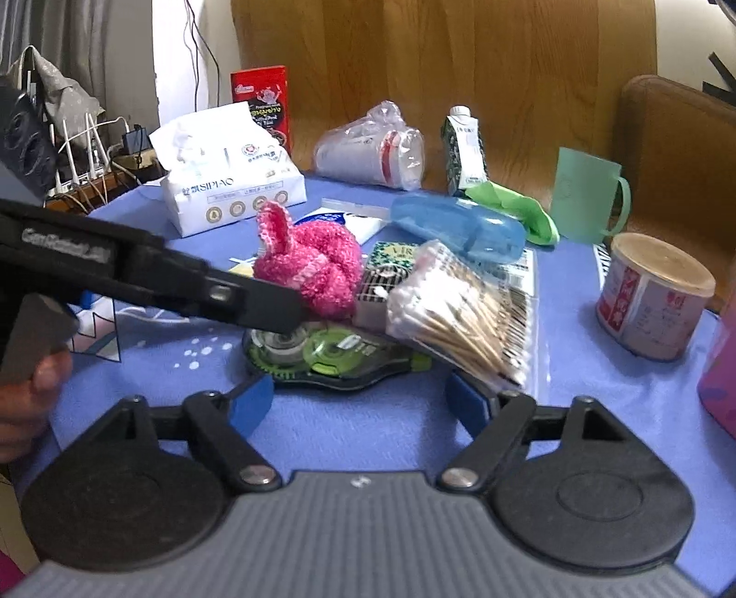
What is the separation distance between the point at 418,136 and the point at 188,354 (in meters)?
0.41

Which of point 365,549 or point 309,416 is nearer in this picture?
point 365,549

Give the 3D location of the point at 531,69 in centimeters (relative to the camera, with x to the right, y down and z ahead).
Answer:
(23.8, -30.7, 35.2)

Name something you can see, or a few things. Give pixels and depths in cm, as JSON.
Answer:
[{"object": "blue case", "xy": [455, 226], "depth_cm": 24.9}, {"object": "carton", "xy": [465, 147], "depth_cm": 40.5}, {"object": "fluffy pink knitted scrubber", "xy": [308, 269], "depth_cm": 17.7}, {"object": "tissue pack", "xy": [229, 183], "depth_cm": 32.9}, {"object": "green correction tape dispenser", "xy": [321, 352], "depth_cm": 16.6}, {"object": "green mug", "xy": [588, 202], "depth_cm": 30.9}]

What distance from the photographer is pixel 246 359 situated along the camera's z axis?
17.9cm

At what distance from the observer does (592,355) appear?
0.553 ft

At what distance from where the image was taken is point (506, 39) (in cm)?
34.5

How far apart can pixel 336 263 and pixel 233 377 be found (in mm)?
84

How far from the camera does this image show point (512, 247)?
21.4 centimetres

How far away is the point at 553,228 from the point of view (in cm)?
27.9

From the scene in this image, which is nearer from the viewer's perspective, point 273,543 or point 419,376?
point 273,543

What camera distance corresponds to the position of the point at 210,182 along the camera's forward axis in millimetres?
321

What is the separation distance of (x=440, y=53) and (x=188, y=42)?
0.61m

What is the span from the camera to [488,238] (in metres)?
0.22

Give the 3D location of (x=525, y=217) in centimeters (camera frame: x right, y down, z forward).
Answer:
(16.6, -7.6, 30.7)

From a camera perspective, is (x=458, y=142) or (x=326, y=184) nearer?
(x=458, y=142)

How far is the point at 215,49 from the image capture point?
61.7 cm

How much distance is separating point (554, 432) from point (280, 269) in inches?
5.81
